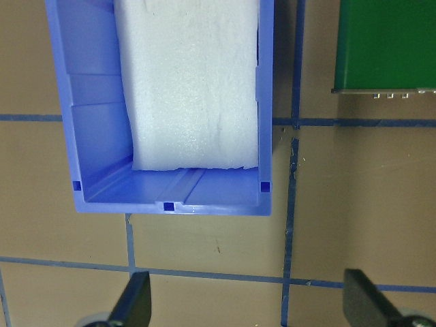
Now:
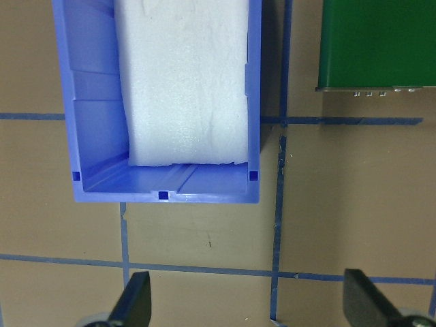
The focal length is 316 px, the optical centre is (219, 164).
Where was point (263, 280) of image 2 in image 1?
[274, 286]
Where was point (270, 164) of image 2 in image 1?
[281, 168]
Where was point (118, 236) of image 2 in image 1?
[123, 241]
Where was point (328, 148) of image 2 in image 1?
[343, 151]
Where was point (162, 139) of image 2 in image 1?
[167, 142]
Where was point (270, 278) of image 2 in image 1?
[281, 285]
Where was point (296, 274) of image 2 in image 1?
[308, 281]
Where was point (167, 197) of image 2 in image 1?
[172, 209]
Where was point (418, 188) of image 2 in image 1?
out of view
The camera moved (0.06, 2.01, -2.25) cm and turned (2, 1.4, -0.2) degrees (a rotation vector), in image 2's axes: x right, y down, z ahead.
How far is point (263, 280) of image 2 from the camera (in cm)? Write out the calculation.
In image 1: (274, 286)
Lens distortion: small
Corrected for the turn = (274, 286) rotated by (-2, -1.4, 0.2) degrees = (266, 299)
Parallax in y = 299 - 280 = 19 px
Pixels from centre = 299 - 164 = 135 px
Depth = (focal length * move down - pixels from centre * move ahead) / parallax = (316 * 2.01 - 135 * (-2.25)) / 19 = (635.16 - (-303.75)) / 19 = 938.91 / 19 = 49.4 cm
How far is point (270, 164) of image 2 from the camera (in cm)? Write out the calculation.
In image 1: (281, 168)
Lens distortion: small
Corrected for the turn = (281, 168) rotated by (-2, -1.4, 0.2) degrees = (273, 179)
Parallax in y = 179 - 164 = 15 px
Pixels from centre = 179 - 164 = 15 px
Depth = (focal length * move down - pixels from centre * move ahead) / parallax = (316 * 2.01 - 15 * (-2.25)) / 15 = (635.16 - (-33.75)) / 15 = 668.91 / 15 = 44.6 cm
